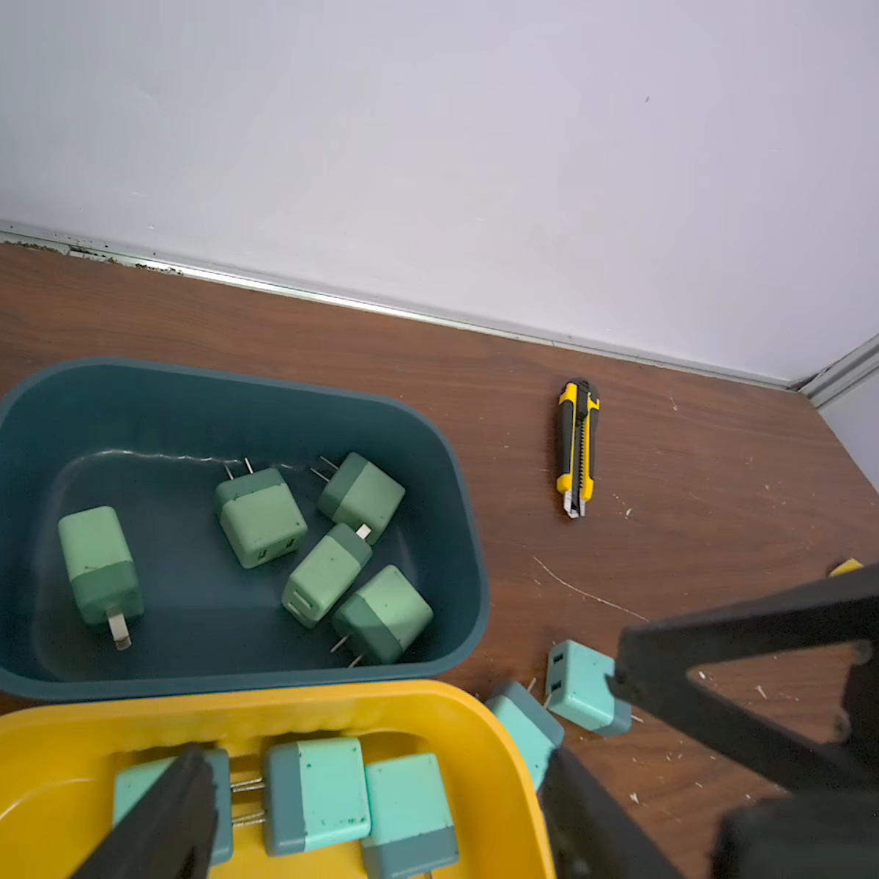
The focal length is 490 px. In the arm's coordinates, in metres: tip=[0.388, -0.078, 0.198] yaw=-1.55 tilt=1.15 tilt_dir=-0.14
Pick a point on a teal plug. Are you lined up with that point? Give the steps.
Teal plug: pixel (260, 517)
Spot straight below the gripper: (243, 826)
Offset right in the image: about -0.015 m (measured in the arm's xy plane; from this camera angle, the point appears right of the landing spot)
Offset up in the image: about 0.136 m
Image right, in the arm's axes = (cos(yaw), sin(yaw)) = (cos(-1.55), sin(-1.55)) = (0.021, -1.000)
Image up, in the arm's axes = (-sin(yaw), cos(yaw)) = (1.000, 0.021)
Move = offset right * image right + offset up * image up = -0.015 * (0.021, -1.000) + 0.136 * (1.000, 0.021) = (0.136, 0.018) m
New position = tip + move = (0.388, -0.078) + (0.136, 0.018) = (0.524, -0.060) m
Distance to move = sqrt(0.136^2 + 0.018^2) = 0.137 m
Lined up (within 0.02 m)? 0.137 >= 0.02, so no
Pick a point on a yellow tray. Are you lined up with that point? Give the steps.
Yellow tray: pixel (1, 807)
Spot straight below the gripper: (243, 826)
Offset right in the image: about -0.100 m
Offset up in the image: about 0.003 m
Image right, in the arm's axes = (cos(yaw), sin(yaw)) = (cos(-1.55), sin(-1.55)) = (0.021, -1.000)
Image up, in the arm's axes = (-sin(yaw), cos(yaw)) = (1.000, 0.021)
Move = offset right * image right + offset up * image up = -0.100 * (0.021, -1.000) + 0.003 * (1.000, 0.021) = (0.001, 0.100) m
New position = tip + move = (0.388, -0.078) + (0.001, 0.100) = (0.389, 0.022) m
Distance to move = sqrt(0.001^2 + 0.100^2) = 0.100 m
Lined up (within 0.02 m)? 0.100 >= 0.02, so no
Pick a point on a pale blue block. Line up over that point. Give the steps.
Pale blue block: pixel (582, 700)
Spot straight below the gripper: (243, 826)
Offset right in the image: about 0.189 m
Offset up in the image: about 0.062 m
Image right, in the arm's axes = (cos(yaw), sin(yaw)) = (cos(-1.55), sin(-1.55)) = (0.021, -1.000)
Image up, in the arm's axes = (-sin(yaw), cos(yaw)) = (1.000, 0.021)
Move = offset right * image right + offset up * image up = 0.189 * (0.021, -1.000) + 0.062 * (1.000, 0.021) = (0.066, -0.188) m
New position = tip + move = (0.388, -0.078) + (0.066, -0.188) = (0.454, -0.266) m
Distance to move = sqrt(0.066^2 + (-0.188)^2) = 0.199 m
Already lined up (within 0.02 m)? 0.199 >= 0.02, so no
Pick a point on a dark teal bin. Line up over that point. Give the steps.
Dark teal bin: pixel (128, 434)
Spot straight below the gripper: (243, 826)
Offset right in the image: about -0.099 m
Offset up in the image: about 0.182 m
Image right, in the arm's axes = (cos(yaw), sin(yaw)) = (cos(-1.55), sin(-1.55)) = (0.021, -1.000)
Image up, in the arm's axes = (-sin(yaw), cos(yaw)) = (1.000, 0.021)
Move = offset right * image right + offset up * image up = -0.099 * (0.021, -1.000) + 0.182 * (1.000, 0.021) = (0.180, 0.103) m
New position = tip + move = (0.388, -0.078) + (0.180, 0.103) = (0.568, 0.025) m
Distance to move = sqrt(0.180^2 + 0.103^2) = 0.207 m
Already lined up (within 0.02 m)? 0.207 >= 0.02, so no
